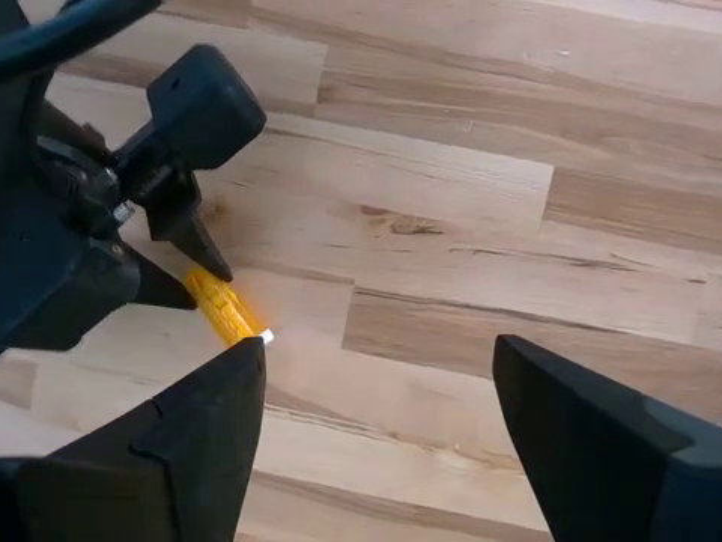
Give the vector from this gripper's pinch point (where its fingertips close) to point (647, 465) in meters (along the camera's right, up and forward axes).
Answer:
(0.030, -0.006, -0.047)

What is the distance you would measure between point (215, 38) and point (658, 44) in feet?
0.837

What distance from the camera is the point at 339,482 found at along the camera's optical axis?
0.993ft

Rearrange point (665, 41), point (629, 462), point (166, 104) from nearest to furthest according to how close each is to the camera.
point (629, 462) < point (166, 104) < point (665, 41)

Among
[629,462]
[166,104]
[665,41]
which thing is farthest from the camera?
[665,41]

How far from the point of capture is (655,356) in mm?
296

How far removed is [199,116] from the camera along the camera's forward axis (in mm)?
213

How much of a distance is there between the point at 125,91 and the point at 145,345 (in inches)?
6.10

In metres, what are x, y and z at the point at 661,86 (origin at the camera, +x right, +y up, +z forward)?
(0.172, 0.106, 0.285)

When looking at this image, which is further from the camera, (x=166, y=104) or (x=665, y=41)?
(x=665, y=41)

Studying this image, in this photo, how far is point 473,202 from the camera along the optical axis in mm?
290

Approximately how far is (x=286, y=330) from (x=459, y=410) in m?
0.116

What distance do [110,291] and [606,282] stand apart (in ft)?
0.870

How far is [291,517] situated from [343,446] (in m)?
0.058

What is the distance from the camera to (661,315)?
0.295 metres

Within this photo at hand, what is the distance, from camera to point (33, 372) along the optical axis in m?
0.299

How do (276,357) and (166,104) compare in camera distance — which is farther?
(276,357)

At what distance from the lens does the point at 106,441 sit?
60mm

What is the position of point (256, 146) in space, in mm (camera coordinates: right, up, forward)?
(-62, 74, 288)

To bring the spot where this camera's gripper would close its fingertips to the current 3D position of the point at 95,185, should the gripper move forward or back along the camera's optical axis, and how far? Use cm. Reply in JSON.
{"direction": "forward", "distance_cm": 7.5}

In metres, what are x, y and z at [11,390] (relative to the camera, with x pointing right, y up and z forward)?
(-0.224, -0.077, 0.300)

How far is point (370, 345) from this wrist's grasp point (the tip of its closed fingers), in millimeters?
189

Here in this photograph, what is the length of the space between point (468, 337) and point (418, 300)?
38 mm

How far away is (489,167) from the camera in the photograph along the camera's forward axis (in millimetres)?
289

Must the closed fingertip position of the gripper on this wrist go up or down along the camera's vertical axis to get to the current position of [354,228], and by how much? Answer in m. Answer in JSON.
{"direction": "up", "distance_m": 0.044}

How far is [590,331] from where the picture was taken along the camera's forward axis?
296mm

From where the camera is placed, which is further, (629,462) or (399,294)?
(399,294)
